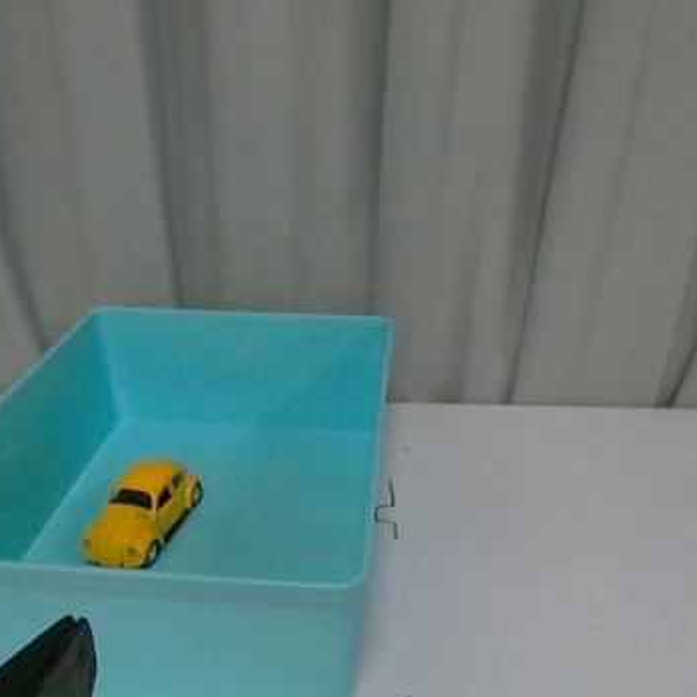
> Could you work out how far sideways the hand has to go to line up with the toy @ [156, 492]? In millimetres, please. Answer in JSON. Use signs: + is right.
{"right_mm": -115}
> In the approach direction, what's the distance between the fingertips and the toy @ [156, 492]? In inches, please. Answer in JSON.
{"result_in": 13.3}
